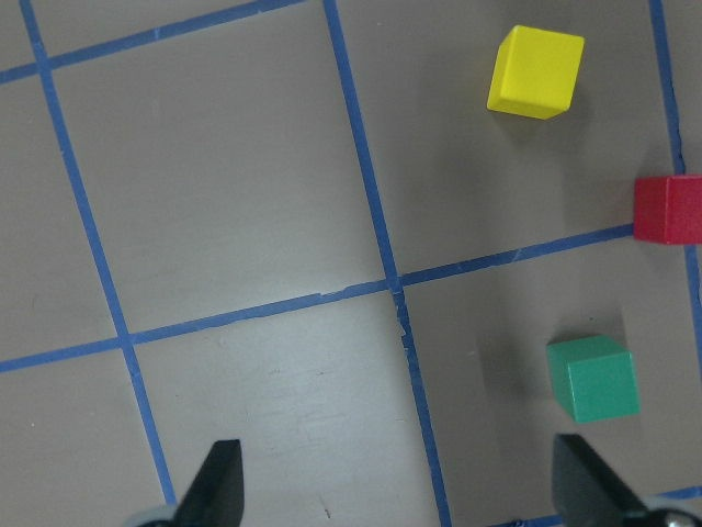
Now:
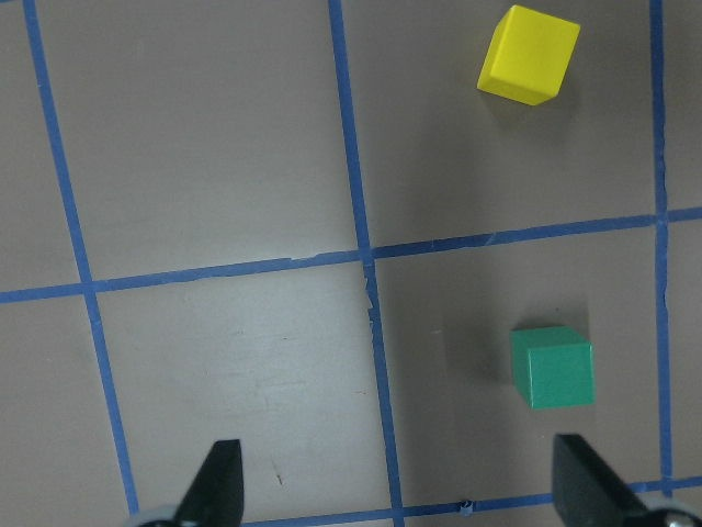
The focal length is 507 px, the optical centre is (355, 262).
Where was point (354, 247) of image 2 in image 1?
[382, 277]
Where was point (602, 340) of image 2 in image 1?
[641, 346]
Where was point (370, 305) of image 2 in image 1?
[402, 333]
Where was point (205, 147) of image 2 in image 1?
[227, 194]
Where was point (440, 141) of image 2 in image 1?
[456, 164]
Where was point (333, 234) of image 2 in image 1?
[360, 266]
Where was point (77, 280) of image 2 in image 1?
[114, 335]
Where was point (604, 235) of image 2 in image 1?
[631, 240]
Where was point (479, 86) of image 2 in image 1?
[490, 106]
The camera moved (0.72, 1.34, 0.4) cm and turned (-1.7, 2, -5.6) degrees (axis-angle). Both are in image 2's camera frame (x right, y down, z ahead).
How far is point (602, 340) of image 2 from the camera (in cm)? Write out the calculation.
Match in image 1: (641, 346)
Lens distortion: small
With the camera's turn undone = (641, 346) rotated by (1.7, -2, 5.6) degrees = (608, 355)
Shift in y = 355 - 340 = 15 px
Pixels from centre = 355 - 262 = 93 px
Depth = (focal length * move down - pixels from centre * move ahead) / shift = (507 * 1.34 - 93 * 0.4) / 15 = (679.38 - 37.2) / 15 = 642.18 / 15 = 42.8 cm
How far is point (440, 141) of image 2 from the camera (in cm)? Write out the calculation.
Match in image 1: (456, 164)
Lens distortion: small
With the camera's turn undone = (456, 164) rotated by (1.7, -2, 5.6) degrees = (448, 159)
Shift in y = 159 - 141 = 18 px
Pixels from centre = 159 - 262 = -103 px
Depth = (focal length * move down - pixels from centre * move ahead) / shift = (507 * 1.34 - (-103) * 0.4) / 18 = (679.38 - (-41.2)) / 18 = 720.58 / 18 = 40.0 cm
